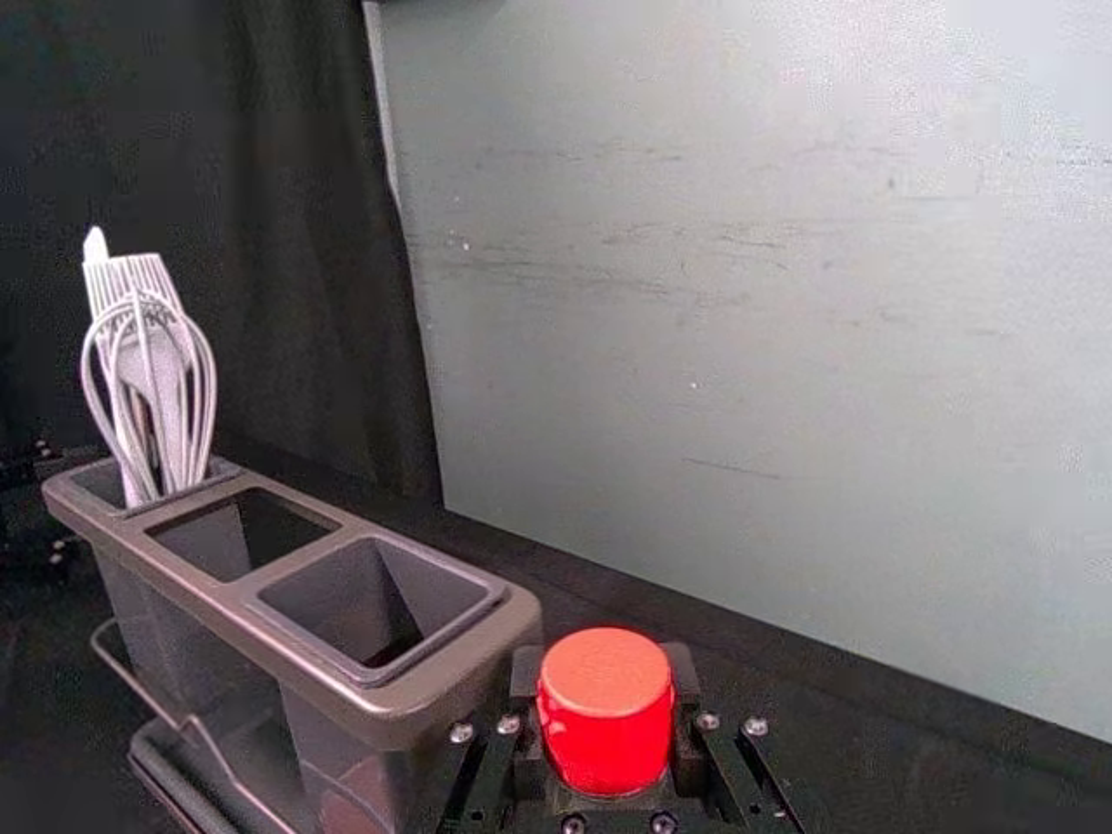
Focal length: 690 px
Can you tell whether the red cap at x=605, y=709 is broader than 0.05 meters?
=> Nope.
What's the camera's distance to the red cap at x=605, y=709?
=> Roughly 12.5 centimeters.
